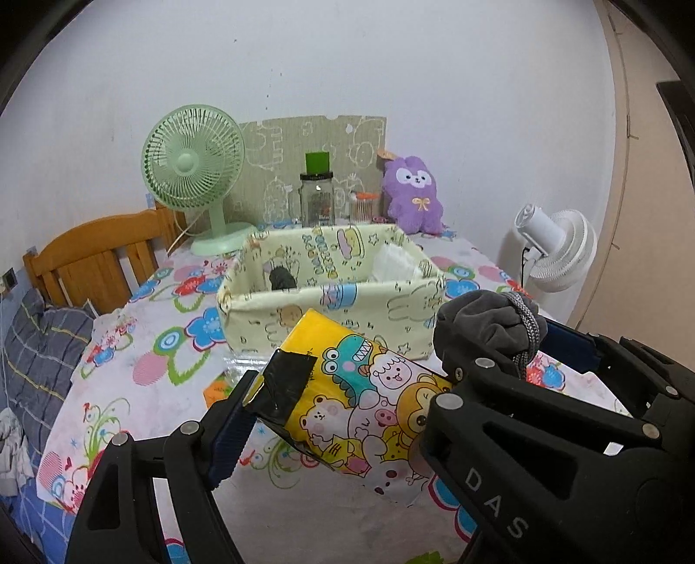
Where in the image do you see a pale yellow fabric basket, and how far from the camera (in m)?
(330,293), 0.203 m

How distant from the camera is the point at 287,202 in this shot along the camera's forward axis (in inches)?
25.95

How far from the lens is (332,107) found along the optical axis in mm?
534

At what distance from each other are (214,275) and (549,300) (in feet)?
4.397

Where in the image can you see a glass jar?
(317, 200)

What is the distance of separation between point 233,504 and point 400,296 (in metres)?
0.215

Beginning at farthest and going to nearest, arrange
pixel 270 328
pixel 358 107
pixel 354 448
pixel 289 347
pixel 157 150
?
pixel 358 107 → pixel 157 150 → pixel 270 328 → pixel 289 347 → pixel 354 448

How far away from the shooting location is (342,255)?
0.344 meters

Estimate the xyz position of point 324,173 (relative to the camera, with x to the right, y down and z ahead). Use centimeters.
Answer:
(-5.5, -27.2, 51.1)

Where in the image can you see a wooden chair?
(96, 256)

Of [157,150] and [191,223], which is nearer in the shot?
[157,150]

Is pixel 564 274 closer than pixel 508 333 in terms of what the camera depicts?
No

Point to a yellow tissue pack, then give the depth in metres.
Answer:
(369,391), 0.091 metres

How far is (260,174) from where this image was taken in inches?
23.83

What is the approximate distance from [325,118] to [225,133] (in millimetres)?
292

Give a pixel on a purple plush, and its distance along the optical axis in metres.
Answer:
[413, 195], 0.569 metres

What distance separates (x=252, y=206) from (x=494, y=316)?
682mm

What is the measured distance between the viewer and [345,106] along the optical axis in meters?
0.536

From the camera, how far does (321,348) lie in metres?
0.101

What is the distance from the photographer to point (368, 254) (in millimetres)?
349

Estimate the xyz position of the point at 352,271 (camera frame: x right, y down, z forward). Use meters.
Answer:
(0.002, -0.042, 0.357)

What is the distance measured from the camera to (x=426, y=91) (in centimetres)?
52.5

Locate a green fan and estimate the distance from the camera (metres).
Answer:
(191, 169), 0.374 metres
